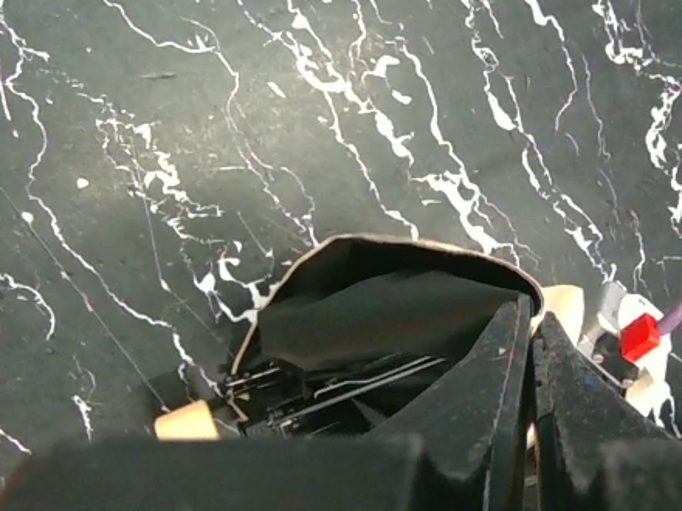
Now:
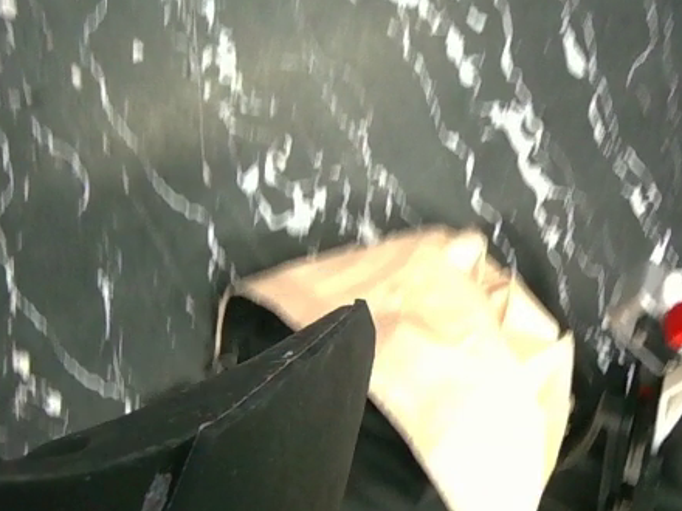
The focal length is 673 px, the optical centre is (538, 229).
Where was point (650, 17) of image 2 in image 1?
[569, 62]
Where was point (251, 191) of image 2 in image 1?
[209, 289]
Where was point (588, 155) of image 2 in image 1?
[527, 200]
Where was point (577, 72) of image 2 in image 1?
[506, 125]
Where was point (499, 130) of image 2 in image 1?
[439, 193]
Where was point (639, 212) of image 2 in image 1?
[584, 246]
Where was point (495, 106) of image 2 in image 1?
[431, 171]
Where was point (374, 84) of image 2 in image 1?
[312, 170]
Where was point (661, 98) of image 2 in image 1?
[590, 136]
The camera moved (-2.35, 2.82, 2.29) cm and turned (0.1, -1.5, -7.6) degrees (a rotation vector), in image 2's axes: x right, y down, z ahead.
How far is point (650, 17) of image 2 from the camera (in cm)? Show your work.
In image 1: (569, 62)
Lens distortion: small
Without the rotation = (569, 62) rotated by (-0.1, 1.5, 7.6) degrees = (608, 70)
Shift in y = 70 - 17 = 53 px
Pixels from centre = 70 - 229 = -159 px
Depth = (focal length * move down - pixels from centre * move ahead) / shift = (673 * 2.82 - (-159) * 2.29) / 53 = (1897.86 - (-364.11)) / 53 = 2261.97 / 53 = 42.7 cm
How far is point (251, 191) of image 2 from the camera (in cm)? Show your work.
In image 1: (209, 289)
Lens distortion: small
Without the rotation = (209, 289) rotated by (-0.1, 1.5, 7.6) degrees = (225, 247)
Shift in y = 247 - 191 = 56 px
Pixels from centre = 247 - 229 = 18 px
Depth = (focal length * move down - pixels from centre * move ahead) / shift = (673 * 2.82 - 18 * 2.29) / 56 = (1897.86 - 41.22) / 56 = 1856.64 / 56 = 33.2 cm
